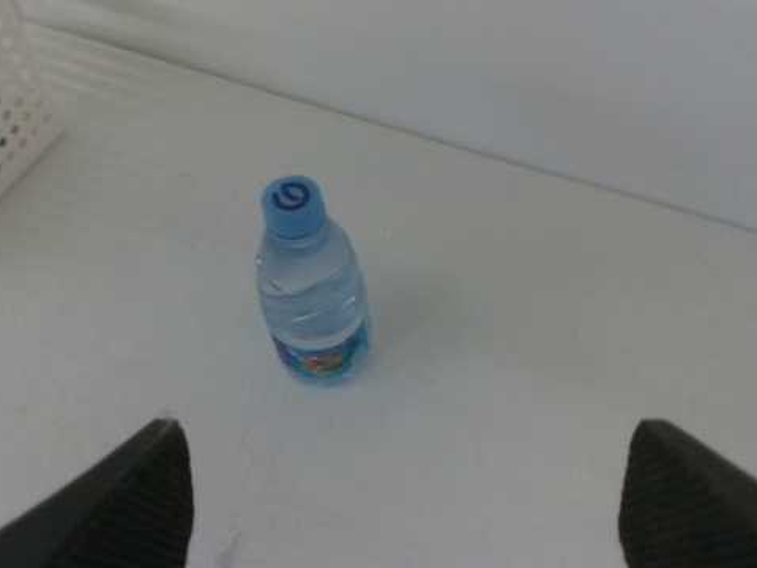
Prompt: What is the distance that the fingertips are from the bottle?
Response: Distance is 27.9 centimeters.

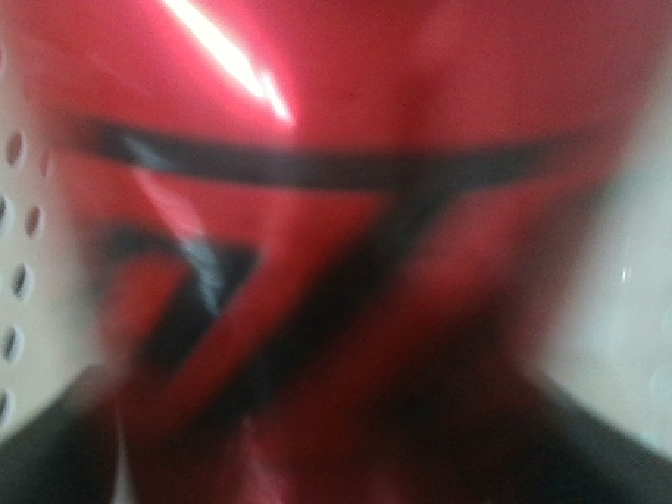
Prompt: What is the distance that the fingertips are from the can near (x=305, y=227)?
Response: Distance is 6.3 centimeters.

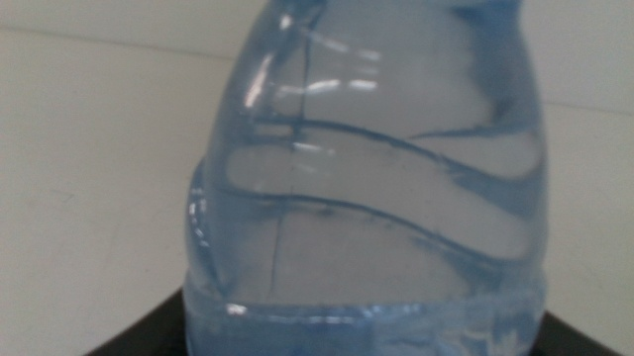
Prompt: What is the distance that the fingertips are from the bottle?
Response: Distance is 13.9 centimeters.

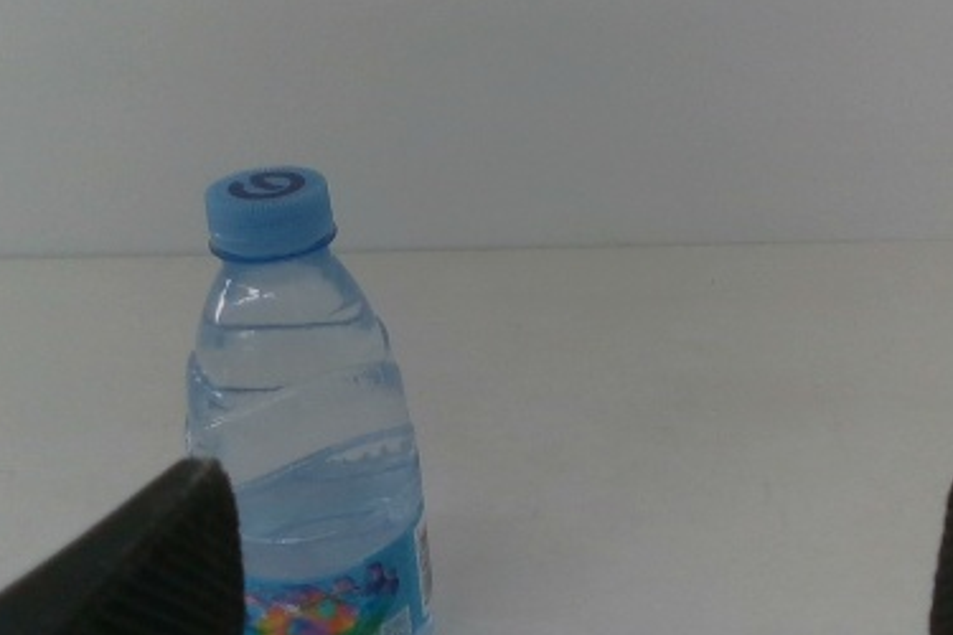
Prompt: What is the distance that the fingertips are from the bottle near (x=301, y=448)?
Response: Distance is 20.2 centimeters.

